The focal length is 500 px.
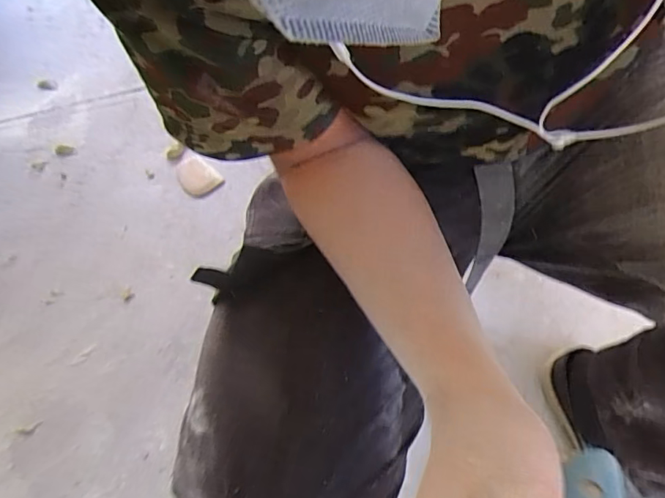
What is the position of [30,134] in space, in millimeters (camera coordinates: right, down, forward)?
(-641, -243, 1057)

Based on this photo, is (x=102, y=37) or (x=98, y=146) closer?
(x=98, y=146)

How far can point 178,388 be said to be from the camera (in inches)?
28.12

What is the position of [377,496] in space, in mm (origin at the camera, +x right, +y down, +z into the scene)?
(33, 181, 364)

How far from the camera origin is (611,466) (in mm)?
224

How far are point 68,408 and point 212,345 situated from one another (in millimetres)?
411

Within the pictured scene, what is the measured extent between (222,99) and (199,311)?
53.8 cm

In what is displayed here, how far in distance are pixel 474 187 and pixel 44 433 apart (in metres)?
0.648

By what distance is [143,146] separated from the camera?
102.1 centimetres

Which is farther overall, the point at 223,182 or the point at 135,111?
the point at 135,111

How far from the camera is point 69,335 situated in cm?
75.2

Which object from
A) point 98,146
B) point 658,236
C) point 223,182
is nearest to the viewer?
point 658,236

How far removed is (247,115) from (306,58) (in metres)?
0.056

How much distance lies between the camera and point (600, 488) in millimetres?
211

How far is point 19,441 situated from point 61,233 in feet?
1.332

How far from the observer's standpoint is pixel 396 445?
1.237 ft

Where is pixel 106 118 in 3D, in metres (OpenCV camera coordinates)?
(-0.496, -0.287, 1.093)

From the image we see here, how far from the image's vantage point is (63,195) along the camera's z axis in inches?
38.10

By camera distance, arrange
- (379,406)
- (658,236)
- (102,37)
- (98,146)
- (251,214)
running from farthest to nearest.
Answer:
(102,37), (98,146), (251,214), (379,406), (658,236)

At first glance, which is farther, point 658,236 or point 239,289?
point 239,289

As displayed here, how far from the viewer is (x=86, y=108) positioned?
113.3cm

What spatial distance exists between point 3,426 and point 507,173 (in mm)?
723

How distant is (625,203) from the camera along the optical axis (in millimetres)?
354
